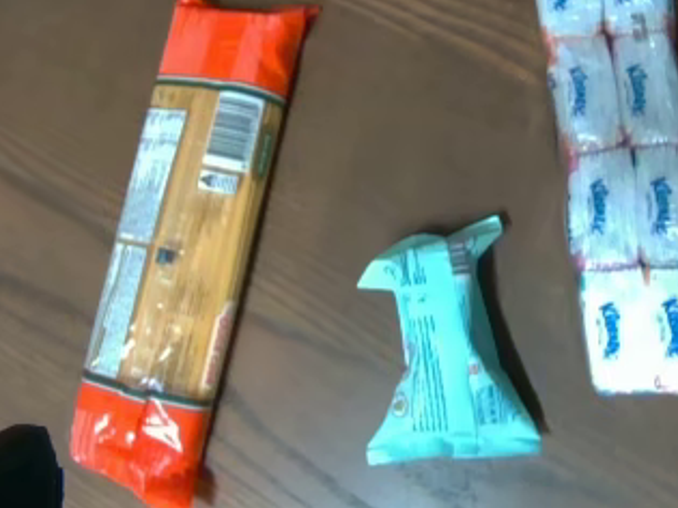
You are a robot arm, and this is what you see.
In terms of depth, which comes first from the camera: the spot at pixel x=457, y=442 or the spot at pixel x=216, y=130? Tell me briefly.
Answer: Pretty sure it's the spot at pixel x=457, y=442.
In terms of depth, which comes first from the camera: the spot at pixel x=636, y=113 or the spot at pixel x=76, y=7? Tell me briefly.
Answer: Pretty sure it's the spot at pixel x=636, y=113.
What's the distance to the spot at pixel x=379, y=280 from the camera position? A rough figure will do. Tell me briefly.
Answer: It's about 36 cm away.
Tell me the distance from the camera to the spot at pixel x=502, y=156. A rough figure will do. Tell me briefly.
Answer: Approximately 38 cm.
Could you estimate how far the spot at pixel x=674, y=403 is from the camera? A rough figure will do. Tell me briefly.
Answer: Its depth is about 34 cm.
Checking: how far is the spot at pixel x=216, y=130 from the spot at pixel x=457, y=442? A rough figure will do. Tell me briefly.
Answer: About 22 cm, straight-line.
